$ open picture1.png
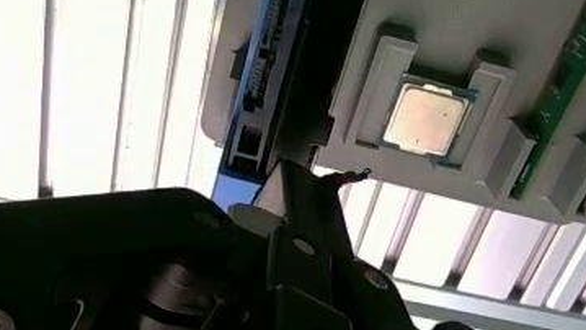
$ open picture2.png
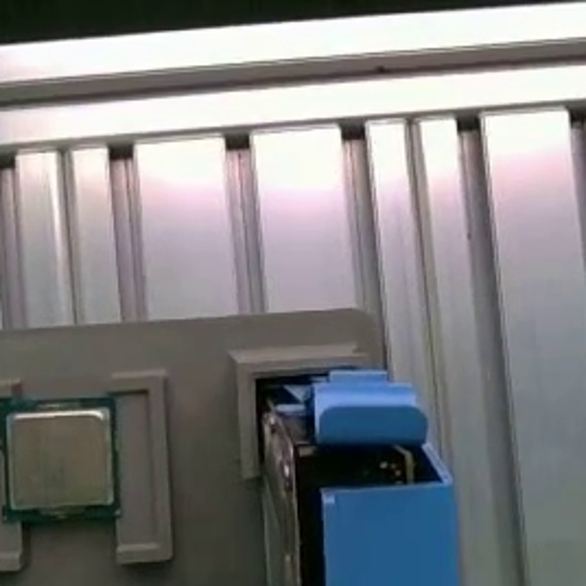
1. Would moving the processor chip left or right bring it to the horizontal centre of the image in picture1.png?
Left.
